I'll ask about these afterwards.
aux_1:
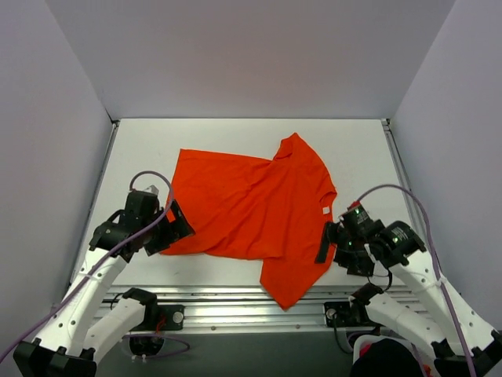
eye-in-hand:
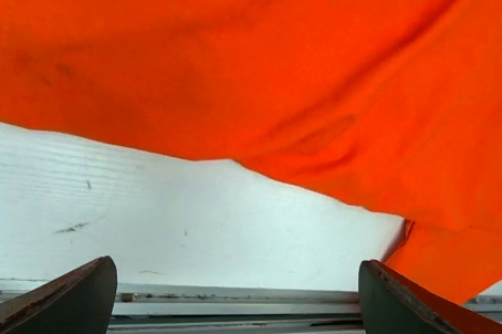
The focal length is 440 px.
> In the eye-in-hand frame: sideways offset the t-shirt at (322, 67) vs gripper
5 cm to the right
